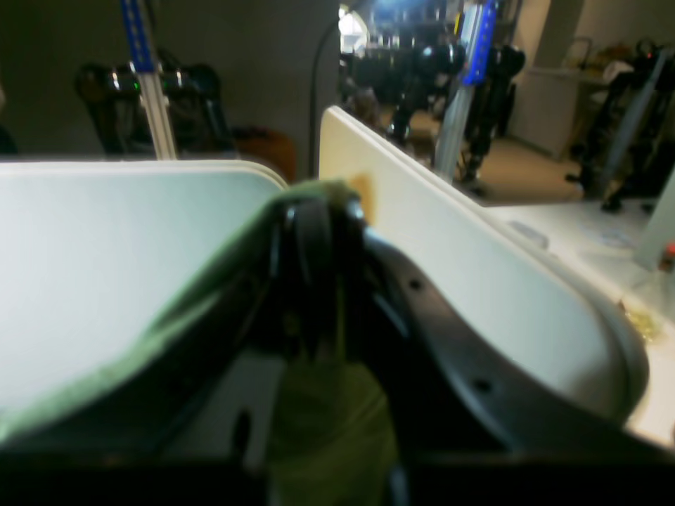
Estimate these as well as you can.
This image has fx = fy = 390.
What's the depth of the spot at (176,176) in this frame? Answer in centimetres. 39.7 centimeters
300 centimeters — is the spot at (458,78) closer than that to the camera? yes
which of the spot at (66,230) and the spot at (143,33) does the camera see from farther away the spot at (143,33)
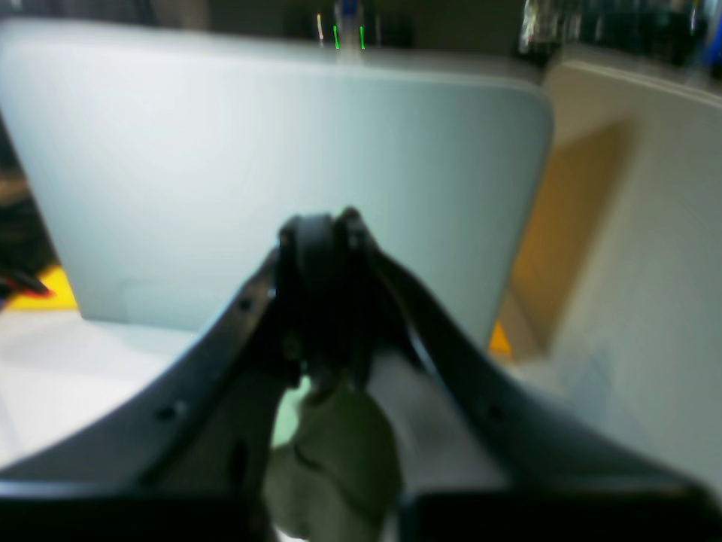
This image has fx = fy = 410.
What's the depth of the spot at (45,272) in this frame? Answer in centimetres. 82.0 centimeters
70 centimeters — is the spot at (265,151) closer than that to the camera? yes
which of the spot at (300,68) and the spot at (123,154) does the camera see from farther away the spot at (123,154)
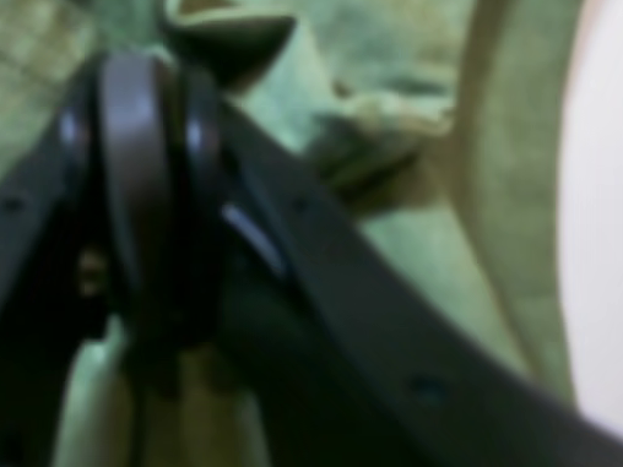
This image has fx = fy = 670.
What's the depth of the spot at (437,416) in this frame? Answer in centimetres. 6.0 centimeters
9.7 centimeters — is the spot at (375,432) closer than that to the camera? yes
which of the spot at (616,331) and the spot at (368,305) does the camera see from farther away the spot at (616,331)
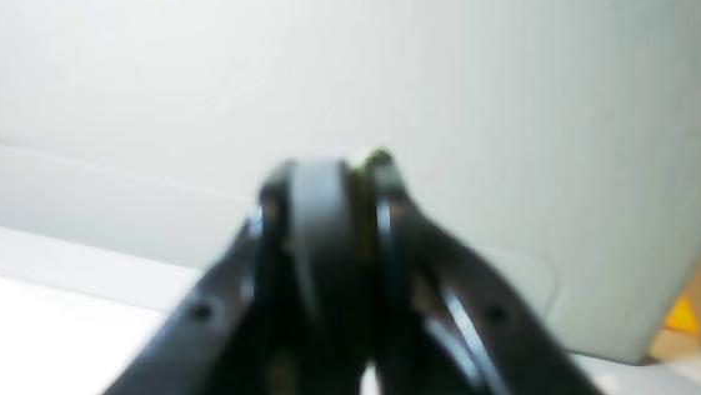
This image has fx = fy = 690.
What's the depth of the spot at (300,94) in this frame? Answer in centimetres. 49.8 centimeters
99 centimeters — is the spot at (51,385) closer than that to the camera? yes
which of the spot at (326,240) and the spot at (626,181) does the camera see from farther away the spot at (626,181)
